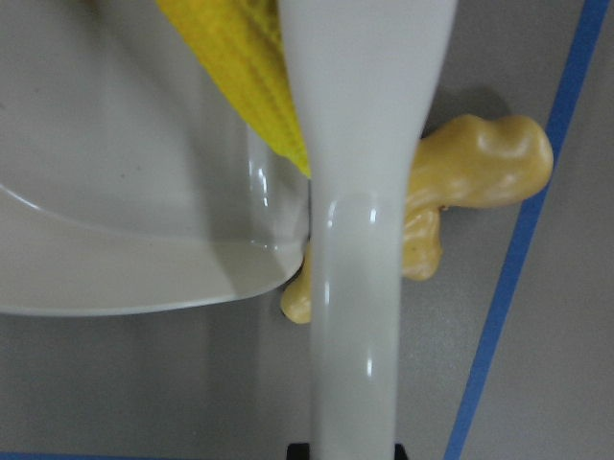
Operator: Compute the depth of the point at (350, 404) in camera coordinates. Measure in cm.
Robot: I'd estimate 10.4 cm.
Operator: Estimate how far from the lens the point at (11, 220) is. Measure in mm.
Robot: That's 185 mm.
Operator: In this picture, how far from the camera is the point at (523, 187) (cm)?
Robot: Estimated at 17.7 cm.
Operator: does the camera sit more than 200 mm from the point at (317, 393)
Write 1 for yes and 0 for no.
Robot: 0
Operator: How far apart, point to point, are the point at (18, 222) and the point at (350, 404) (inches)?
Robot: That's roughly 6.3 in.
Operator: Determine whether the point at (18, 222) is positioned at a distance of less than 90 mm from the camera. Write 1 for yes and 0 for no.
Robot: 0
